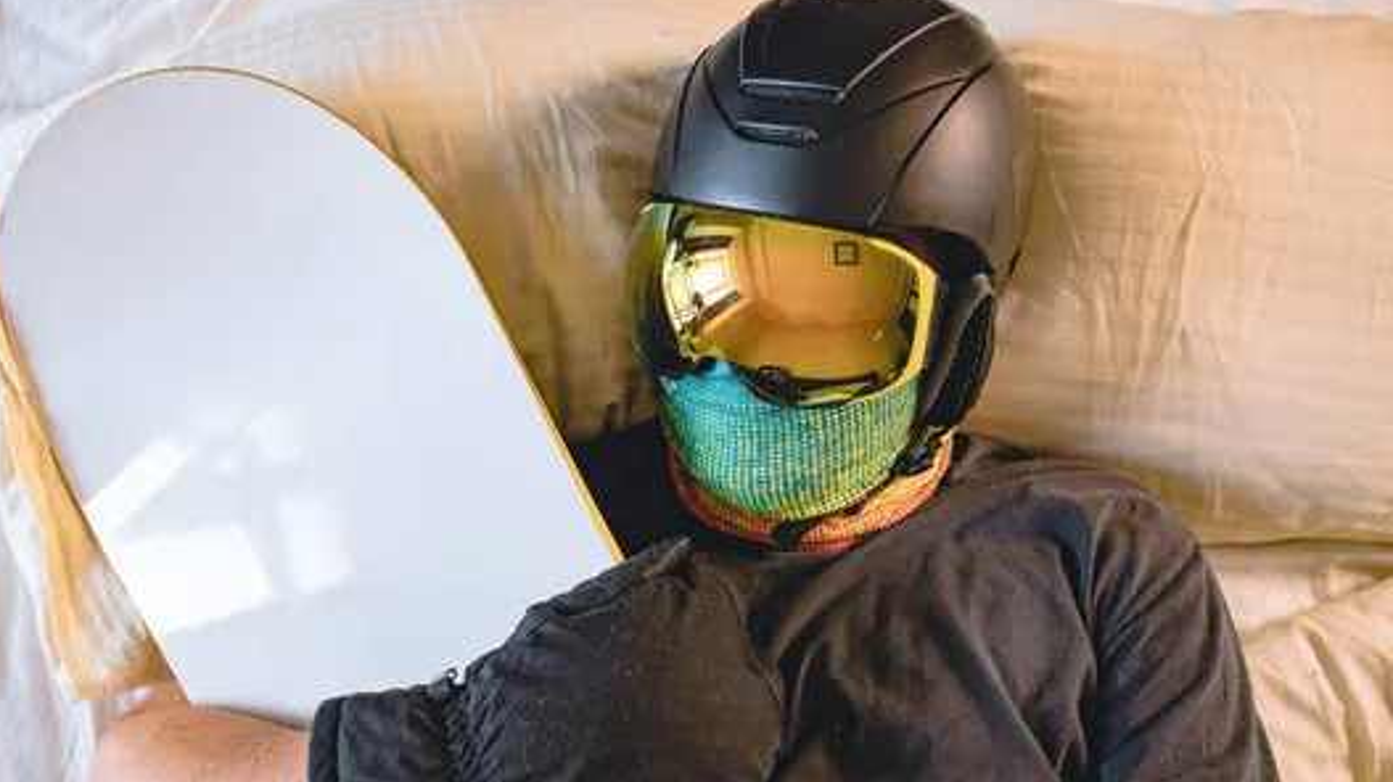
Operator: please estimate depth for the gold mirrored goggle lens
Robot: 1.27 m.
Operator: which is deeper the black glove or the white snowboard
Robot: The white snowboard.
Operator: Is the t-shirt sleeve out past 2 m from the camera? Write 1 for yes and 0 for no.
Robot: 0
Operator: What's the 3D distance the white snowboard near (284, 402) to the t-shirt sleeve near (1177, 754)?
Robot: 0.58 m.
